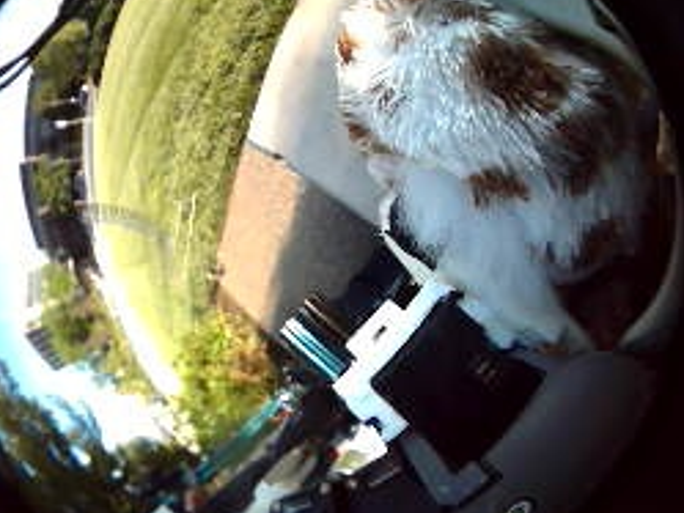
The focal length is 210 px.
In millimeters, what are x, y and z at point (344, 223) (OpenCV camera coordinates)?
(17, -173, 1105)

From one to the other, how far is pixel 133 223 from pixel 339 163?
191.8 cm

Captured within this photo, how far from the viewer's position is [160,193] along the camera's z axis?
190.1 centimetres

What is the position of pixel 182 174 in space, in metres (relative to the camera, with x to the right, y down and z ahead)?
(-1.541, -0.799, 1.573)

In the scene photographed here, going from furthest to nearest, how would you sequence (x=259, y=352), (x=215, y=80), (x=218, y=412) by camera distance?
(x=259, y=352)
(x=218, y=412)
(x=215, y=80)

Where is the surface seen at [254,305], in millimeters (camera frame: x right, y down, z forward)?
(-765, 455, 1739)

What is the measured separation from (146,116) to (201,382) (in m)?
3.321

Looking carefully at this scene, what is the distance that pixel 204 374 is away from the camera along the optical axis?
1.446 metres

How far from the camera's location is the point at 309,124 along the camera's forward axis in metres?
0.448

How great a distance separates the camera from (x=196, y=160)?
141.8 cm

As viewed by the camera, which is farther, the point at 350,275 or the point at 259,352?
the point at 259,352

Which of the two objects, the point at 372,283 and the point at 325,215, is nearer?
the point at 372,283

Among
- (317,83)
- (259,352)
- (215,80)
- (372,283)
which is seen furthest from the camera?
(259,352)

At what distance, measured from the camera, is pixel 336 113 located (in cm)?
41.3

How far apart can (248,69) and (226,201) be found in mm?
995

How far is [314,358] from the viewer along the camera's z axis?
45.0cm

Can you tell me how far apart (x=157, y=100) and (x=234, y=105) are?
1.677m

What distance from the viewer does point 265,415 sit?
0.655m

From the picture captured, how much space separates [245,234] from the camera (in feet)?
4.823

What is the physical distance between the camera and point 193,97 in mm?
1194

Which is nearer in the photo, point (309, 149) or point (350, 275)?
point (309, 149)

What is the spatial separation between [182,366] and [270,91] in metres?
2.100

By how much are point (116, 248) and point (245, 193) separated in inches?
158.02
